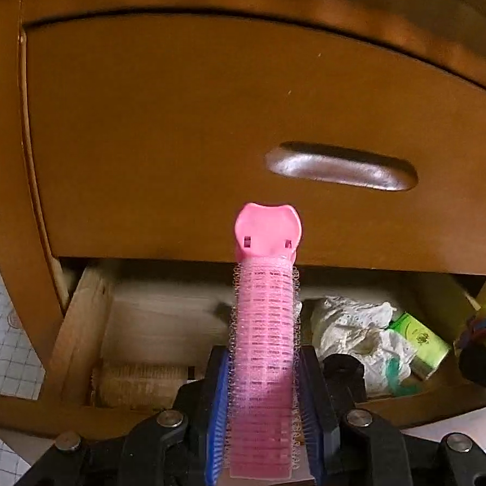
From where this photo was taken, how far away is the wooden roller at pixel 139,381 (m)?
0.216 m
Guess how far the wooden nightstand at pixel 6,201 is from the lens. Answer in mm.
160 mm
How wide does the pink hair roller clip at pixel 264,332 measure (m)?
0.024 m
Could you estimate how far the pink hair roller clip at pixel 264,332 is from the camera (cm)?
11.7 cm
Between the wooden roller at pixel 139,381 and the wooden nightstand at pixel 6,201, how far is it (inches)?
6.0 in
